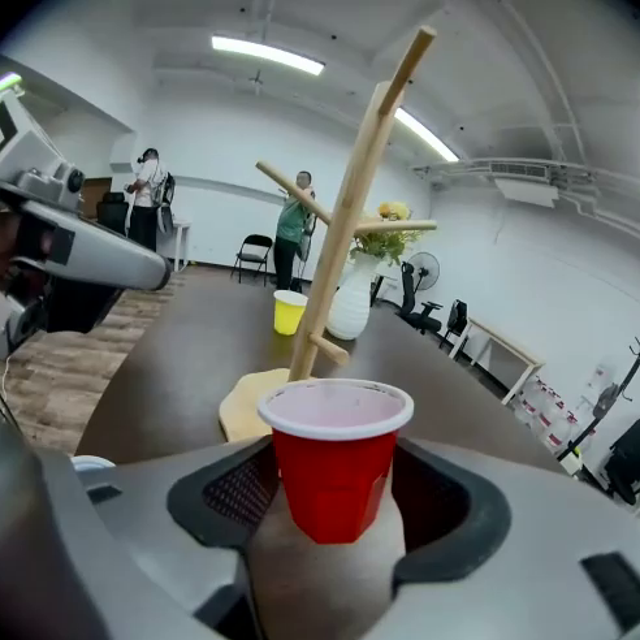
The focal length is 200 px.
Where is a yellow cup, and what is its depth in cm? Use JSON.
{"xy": [289, 311], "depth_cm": 36.1}
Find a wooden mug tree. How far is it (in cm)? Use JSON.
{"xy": [342, 219], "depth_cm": 12.2}
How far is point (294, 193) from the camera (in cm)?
11.5
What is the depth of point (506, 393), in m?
2.272
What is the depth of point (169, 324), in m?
0.290
